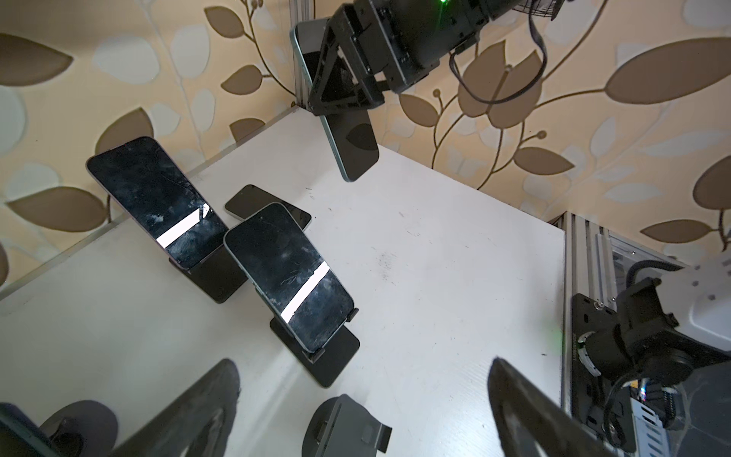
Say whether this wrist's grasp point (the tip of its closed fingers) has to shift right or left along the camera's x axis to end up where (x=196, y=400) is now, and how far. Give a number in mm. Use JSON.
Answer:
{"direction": "left", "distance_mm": 47}

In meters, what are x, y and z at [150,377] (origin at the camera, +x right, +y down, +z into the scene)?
(-0.259, 0.168, 0.306)

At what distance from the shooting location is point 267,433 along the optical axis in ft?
0.95

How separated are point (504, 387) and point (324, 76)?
0.779ft

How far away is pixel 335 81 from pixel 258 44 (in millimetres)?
415

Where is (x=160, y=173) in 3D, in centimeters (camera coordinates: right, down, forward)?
(-24.5, -6.1, 30.4)

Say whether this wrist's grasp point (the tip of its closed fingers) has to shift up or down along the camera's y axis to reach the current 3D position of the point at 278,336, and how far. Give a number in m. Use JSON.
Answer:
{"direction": "down", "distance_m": 0.088}

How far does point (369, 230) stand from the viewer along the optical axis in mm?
479

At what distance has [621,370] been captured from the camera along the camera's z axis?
0.33m

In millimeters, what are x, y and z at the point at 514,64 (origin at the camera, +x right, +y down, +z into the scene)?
(280, -287, 478)

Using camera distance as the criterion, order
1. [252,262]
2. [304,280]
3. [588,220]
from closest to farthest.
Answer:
[252,262] < [304,280] < [588,220]

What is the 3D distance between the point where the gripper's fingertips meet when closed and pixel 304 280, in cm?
19.3

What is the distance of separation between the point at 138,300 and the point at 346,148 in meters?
0.35

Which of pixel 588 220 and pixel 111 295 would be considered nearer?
pixel 111 295

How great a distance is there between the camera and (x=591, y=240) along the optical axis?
0.54 metres

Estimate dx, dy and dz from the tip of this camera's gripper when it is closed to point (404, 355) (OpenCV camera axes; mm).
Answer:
(56, 117, 264)

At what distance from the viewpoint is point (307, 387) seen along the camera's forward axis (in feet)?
1.05

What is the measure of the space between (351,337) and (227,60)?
54.0 centimetres

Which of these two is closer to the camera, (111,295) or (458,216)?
(111,295)

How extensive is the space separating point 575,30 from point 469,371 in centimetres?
52.8

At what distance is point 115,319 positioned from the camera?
337 mm

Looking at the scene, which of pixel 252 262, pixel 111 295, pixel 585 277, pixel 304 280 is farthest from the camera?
pixel 585 277

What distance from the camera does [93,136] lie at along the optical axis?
374 mm

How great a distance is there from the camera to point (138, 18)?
1.193 feet

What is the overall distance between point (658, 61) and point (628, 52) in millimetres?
42

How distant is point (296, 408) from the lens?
0.31 metres
